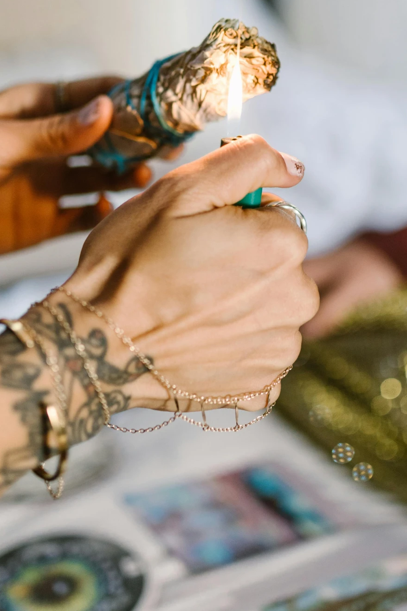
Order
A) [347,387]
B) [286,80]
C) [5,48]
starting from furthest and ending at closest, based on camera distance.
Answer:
1. [286,80]
2. [5,48]
3. [347,387]

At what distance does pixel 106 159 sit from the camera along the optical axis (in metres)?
0.64

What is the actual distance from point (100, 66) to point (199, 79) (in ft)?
2.51

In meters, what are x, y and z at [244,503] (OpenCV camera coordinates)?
(0.04, 0.18, 0.72)

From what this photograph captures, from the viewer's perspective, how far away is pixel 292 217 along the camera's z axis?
481 millimetres

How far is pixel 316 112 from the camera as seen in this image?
1.41m

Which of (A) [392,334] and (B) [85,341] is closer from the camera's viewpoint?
(B) [85,341]

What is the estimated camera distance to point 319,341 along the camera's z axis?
2.93 feet

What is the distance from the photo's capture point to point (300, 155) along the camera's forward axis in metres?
1.31

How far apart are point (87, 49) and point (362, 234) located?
1.78 feet

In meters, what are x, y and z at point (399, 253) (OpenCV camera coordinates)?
(0.26, -0.07, 1.01)

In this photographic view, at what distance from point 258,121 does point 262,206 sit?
78cm

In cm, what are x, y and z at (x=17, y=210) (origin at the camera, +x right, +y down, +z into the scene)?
(-19, -10, 75)

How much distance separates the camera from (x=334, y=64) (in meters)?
1.96

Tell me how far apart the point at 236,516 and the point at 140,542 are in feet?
0.30

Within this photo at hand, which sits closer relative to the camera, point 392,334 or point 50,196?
point 50,196

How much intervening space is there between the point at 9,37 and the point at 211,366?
92 cm

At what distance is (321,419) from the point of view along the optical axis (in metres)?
0.81

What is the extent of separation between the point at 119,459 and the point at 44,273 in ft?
1.29

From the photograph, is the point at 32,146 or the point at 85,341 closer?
the point at 85,341

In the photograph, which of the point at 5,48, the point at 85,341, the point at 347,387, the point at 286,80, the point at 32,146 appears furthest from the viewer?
the point at 286,80

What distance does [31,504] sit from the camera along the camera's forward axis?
0.71 metres

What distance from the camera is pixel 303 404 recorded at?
83 centimetres
